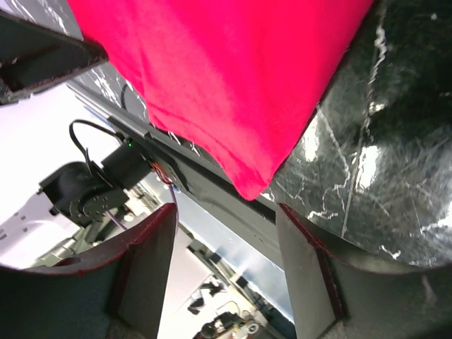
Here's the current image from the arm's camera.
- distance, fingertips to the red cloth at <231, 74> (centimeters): 7
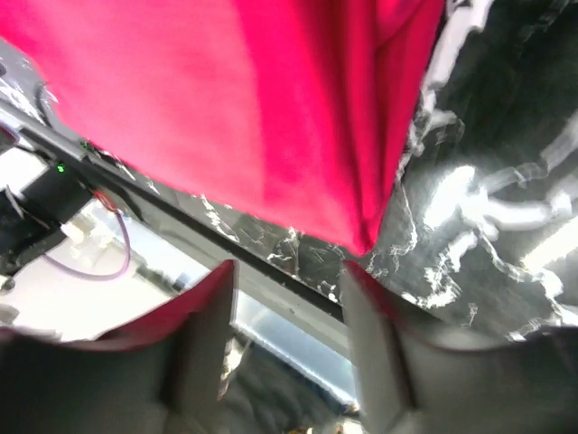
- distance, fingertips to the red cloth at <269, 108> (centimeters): 7
